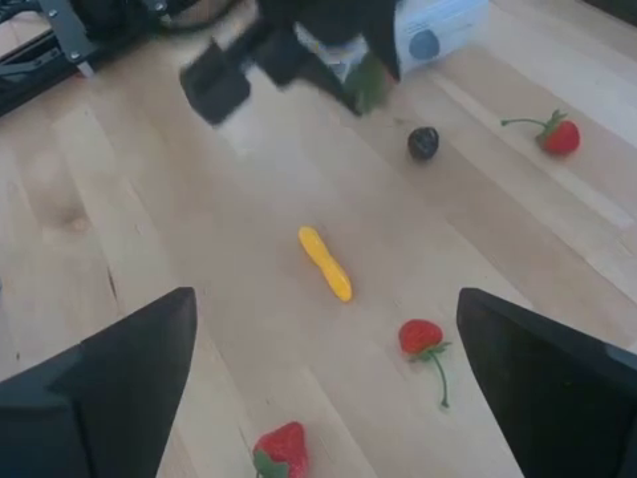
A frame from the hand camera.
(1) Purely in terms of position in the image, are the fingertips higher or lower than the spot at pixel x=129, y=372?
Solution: The fingertips are higher in the image.
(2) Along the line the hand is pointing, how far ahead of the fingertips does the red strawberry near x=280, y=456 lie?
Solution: Around 8.2 cm forward.
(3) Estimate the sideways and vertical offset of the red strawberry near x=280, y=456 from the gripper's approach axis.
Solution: Go 2.0 cm left and 14.0 cm down.
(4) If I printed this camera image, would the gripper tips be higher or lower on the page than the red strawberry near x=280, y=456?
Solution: In the camera image, the gripper tips appear higher than the red strawberry near x=280, y=456.
